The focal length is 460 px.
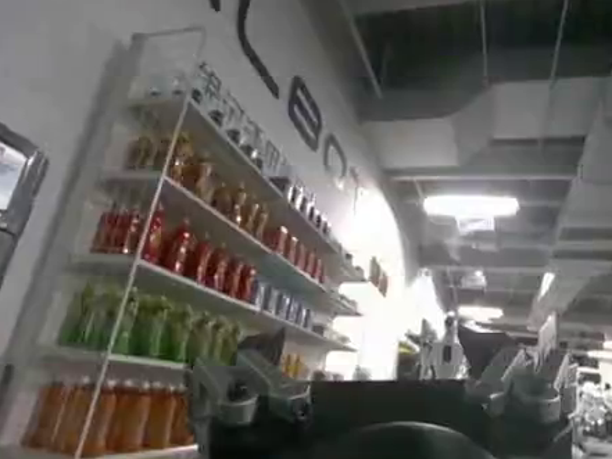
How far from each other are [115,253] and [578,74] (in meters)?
3.898

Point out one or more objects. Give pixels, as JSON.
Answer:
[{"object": "ceiling", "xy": [572, 93]}]

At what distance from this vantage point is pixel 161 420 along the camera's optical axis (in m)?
1.790

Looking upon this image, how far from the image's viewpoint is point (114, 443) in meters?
1.595

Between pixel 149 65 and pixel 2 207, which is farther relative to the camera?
pixel 149 65

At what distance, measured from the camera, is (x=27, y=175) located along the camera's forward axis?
2.282ft

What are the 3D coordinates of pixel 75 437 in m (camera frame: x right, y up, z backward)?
(-0.685, -0.623, -1.443)

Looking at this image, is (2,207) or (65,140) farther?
(65,140)

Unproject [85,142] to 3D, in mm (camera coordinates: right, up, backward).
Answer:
(-811, 324, -1790)

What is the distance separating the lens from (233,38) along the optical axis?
271.3cm

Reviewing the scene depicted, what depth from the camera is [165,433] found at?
178.5 cm

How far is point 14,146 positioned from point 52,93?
45.16 inches

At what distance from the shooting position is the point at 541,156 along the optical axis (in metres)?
4.918

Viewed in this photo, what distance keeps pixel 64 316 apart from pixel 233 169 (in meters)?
0.983

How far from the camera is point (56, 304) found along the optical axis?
162.5 centimetres

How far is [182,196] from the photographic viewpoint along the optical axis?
1.768m

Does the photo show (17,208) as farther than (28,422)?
No

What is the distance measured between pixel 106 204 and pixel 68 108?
1.182 feet
